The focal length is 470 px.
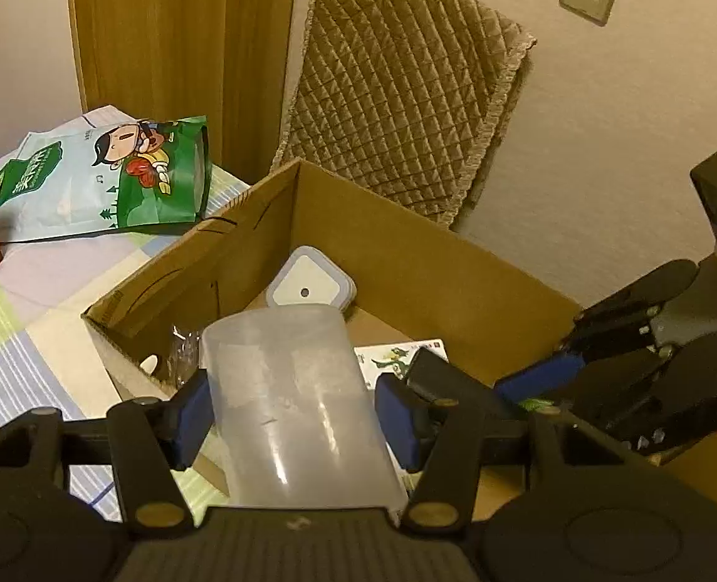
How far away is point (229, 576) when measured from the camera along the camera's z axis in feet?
0.159

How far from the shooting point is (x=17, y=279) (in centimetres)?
37.2

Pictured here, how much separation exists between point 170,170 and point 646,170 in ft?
2.451

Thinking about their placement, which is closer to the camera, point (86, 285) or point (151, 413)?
point (151, 413)

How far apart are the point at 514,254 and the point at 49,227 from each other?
84.9 centimetres

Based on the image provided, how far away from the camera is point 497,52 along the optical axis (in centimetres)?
64.3

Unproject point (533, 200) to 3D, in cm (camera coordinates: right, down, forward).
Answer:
(34.3, -17.0, 85.2)

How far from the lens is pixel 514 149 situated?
812mm

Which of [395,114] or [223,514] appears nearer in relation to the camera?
[223,514]

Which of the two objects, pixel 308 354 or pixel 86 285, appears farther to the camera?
pixel 86 285

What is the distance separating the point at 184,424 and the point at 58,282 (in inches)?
14.68

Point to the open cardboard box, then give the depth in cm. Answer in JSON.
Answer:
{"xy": [434, 269], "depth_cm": 36.0}

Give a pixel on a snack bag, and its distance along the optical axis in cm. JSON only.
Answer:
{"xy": [108, 181], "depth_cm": 41.2}

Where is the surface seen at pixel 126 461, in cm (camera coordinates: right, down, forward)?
(-4.0, 3.1, 7.2)

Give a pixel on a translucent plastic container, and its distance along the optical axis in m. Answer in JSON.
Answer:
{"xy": [296, 407], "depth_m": 0.129}

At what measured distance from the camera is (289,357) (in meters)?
0.138

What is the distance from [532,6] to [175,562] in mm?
823

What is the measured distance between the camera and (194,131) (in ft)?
1.492

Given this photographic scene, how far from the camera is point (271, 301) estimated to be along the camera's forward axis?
0.398 metres

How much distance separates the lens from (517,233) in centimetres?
91.5
